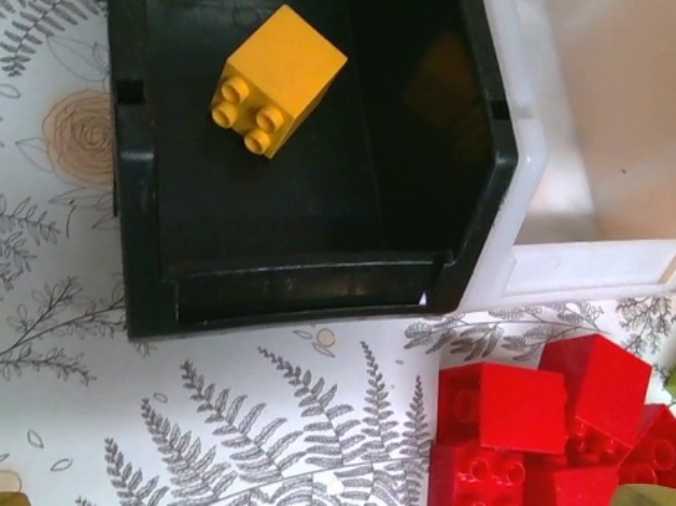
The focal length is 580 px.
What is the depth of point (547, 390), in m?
0.222
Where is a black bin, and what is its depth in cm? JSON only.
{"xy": [368, 216], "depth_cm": 24.5}
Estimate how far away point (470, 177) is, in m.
0.189
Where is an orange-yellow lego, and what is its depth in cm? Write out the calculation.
Pixel: (277, 77)
Edges: (232, 129), (316, 31)
Size in pixels = √((316 − 232)² + (129 − 31)²) = 129 px
Actual size ≈ 4.9 cm
Distance = focal length × actual size ÷ size in pixels = 580 × 4.9 ÷ 129 = 22.0 cm
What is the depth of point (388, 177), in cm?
24.0
